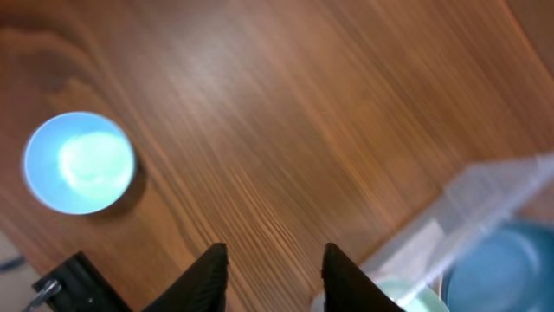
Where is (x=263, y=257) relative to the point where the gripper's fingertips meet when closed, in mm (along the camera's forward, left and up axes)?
(304, 19, -110)

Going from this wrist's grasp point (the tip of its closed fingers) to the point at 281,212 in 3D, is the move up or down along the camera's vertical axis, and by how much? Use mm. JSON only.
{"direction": "down", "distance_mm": 47}

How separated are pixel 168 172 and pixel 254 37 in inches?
8.84

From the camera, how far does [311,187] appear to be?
0.410 m

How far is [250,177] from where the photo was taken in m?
0.399

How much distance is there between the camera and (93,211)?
1.110 feet

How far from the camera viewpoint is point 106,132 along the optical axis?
0.369 m

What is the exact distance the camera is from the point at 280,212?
403mm

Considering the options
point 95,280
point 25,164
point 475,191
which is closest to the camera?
point 25,164

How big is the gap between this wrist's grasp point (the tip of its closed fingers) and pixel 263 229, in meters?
0.313

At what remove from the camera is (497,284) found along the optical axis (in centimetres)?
41.7

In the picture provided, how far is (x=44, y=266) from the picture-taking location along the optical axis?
361 millimetres

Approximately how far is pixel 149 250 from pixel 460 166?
48.3 cm

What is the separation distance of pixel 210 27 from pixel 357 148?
0.903 feet

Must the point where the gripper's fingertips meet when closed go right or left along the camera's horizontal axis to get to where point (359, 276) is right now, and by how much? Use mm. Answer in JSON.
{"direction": "right", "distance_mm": 21}

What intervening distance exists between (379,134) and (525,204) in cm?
27.4

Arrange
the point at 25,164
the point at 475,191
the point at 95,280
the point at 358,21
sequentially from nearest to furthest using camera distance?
the point at 25,164, the point at 95,280, the point at 475,191, the point at 358,21

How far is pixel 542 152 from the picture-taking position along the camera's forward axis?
46.4cm

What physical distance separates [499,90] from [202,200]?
19.78 inches

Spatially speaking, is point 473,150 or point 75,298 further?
point 473,150

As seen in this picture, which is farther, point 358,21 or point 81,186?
point 358,21

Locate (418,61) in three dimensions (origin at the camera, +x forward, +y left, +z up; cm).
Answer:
(43.7, -22.0, 14.8)

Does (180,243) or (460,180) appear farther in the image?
(460,180)

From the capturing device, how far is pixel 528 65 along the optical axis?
0.463 metres

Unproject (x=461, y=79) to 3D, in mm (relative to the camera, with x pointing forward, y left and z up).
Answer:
(446, -295, 124)

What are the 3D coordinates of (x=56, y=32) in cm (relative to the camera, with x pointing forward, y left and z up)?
(36.7, 29.2, 16.4)

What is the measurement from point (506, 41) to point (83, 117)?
64.5cm
